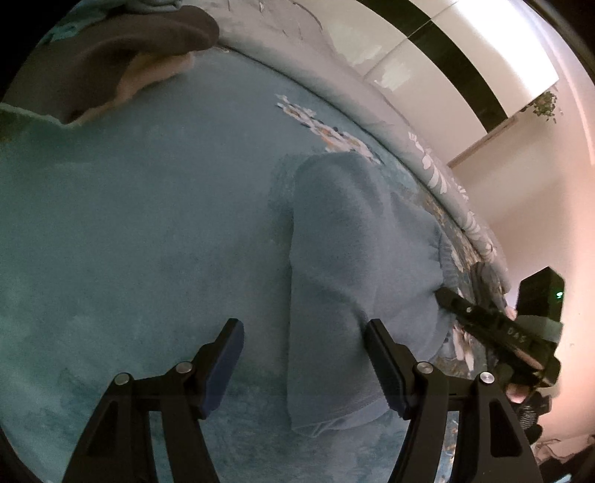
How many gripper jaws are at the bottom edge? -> Two
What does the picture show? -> A gripper camera view of a folded blue garment on a blue floral bedspread, with a second black gripper holding the garment's edge on the right.
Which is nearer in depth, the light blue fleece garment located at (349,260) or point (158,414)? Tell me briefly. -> Point (158,414), it seems.
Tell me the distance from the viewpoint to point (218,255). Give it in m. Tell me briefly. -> Maybe 0.138 m.
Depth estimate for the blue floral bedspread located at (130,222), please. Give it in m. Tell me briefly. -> Close to 0.109 m.
